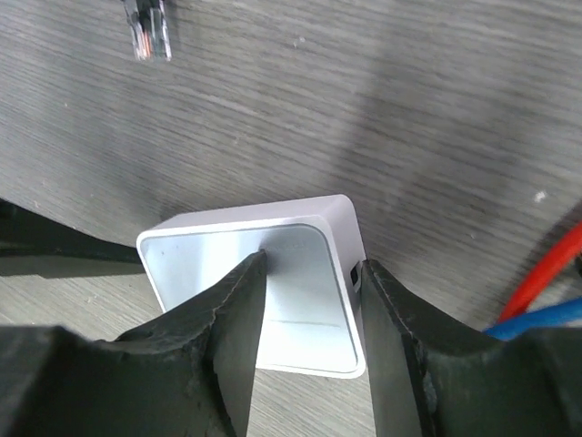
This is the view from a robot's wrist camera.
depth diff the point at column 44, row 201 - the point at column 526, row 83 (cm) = 15.0
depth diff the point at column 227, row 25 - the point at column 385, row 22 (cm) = 2.8
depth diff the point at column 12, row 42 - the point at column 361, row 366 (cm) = 6.1
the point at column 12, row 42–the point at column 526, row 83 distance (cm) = 24.1
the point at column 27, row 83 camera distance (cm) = 21.9
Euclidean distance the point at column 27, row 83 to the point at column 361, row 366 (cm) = 22.2
